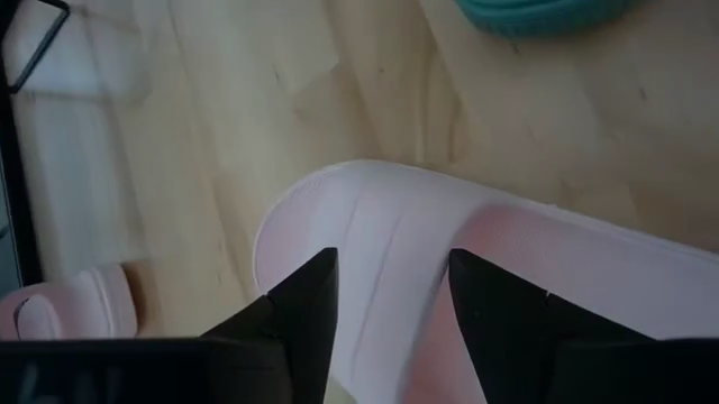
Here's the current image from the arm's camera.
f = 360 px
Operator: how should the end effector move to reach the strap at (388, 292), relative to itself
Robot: Left by 0 mm, down by 22 mm, forward by 20 mm.
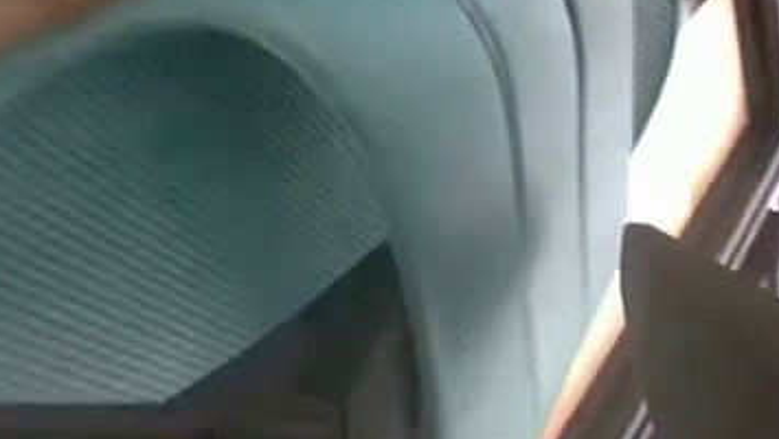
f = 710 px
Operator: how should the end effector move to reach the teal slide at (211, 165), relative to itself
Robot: Left by 49 mm, up by 12 mm, forward by 2 mm.
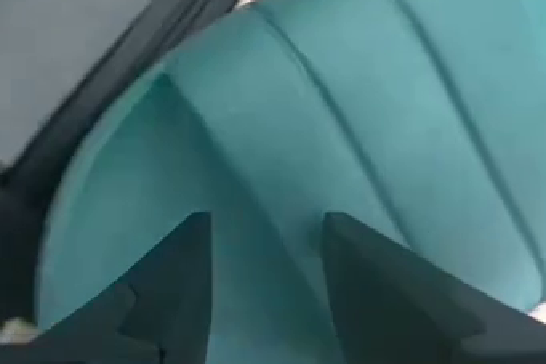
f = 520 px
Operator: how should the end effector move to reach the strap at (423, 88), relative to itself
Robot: Right by 35 mm, up by 24 mm, forward by 22 mm.
